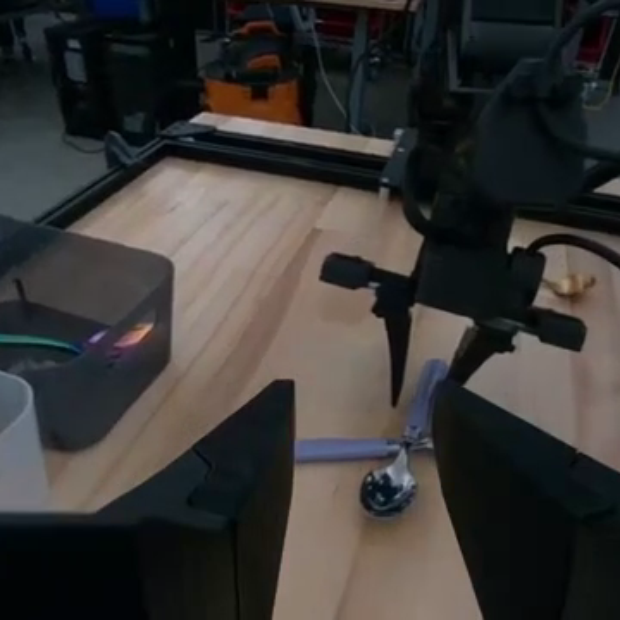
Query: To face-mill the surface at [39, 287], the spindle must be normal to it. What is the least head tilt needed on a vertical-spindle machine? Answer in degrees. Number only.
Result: 82
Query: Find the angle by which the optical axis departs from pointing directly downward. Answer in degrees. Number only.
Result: 52
